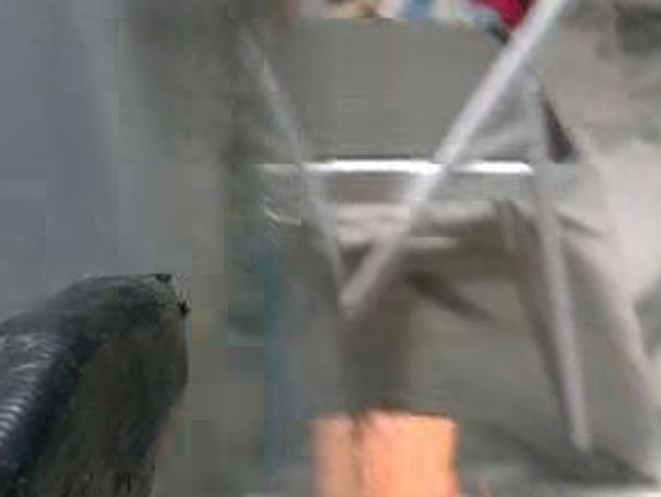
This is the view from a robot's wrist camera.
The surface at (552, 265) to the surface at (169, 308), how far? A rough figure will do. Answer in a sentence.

The estimated distance from the surface at (169, 308) to the surface at (552, 265) is 84 centimetres.

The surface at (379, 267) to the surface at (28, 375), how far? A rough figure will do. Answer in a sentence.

The estimated distance from the surface at (28, 375) to the surface at (379, 267) is 82 centimetres.

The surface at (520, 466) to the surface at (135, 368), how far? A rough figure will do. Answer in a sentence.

The estimated distance from the surface at (135, 368) to the surface at (520, 466) is 104 centimetres.

